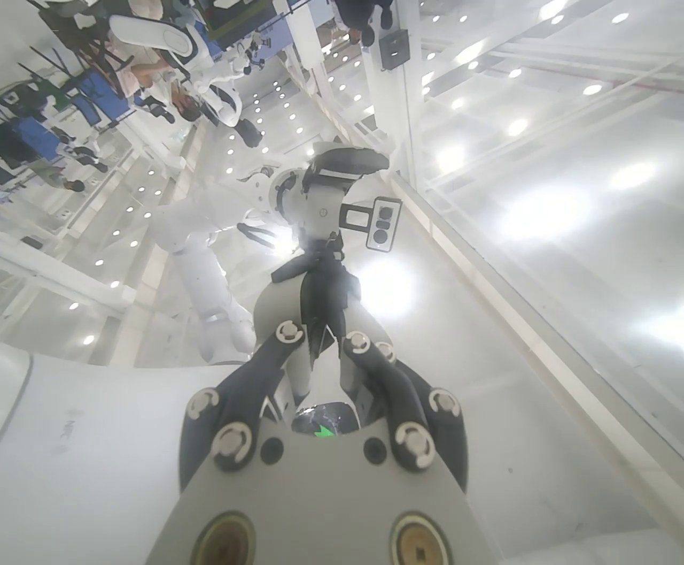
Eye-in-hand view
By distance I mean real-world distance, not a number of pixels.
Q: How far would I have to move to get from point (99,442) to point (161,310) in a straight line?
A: Approximately 6.11 m.
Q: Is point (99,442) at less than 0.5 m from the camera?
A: yes
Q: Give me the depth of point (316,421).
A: About 0.60 m.
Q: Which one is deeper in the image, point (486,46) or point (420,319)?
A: Point (486,46) is the farther one.
